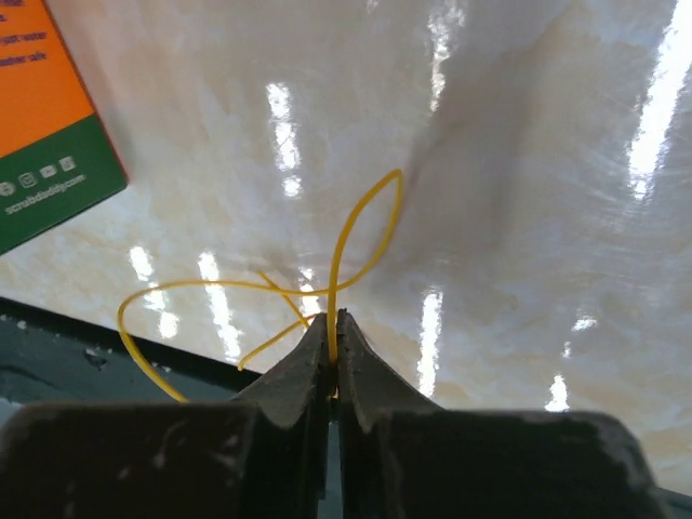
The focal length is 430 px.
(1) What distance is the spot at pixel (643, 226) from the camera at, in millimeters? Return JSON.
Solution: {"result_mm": 112}
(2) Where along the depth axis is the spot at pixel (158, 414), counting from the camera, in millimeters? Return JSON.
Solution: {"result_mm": 33}
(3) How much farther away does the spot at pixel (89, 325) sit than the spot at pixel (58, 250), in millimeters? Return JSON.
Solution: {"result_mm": 41}
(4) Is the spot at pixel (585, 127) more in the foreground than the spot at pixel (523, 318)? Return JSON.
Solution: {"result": true}
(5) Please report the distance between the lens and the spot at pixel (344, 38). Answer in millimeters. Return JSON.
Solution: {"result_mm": 114}
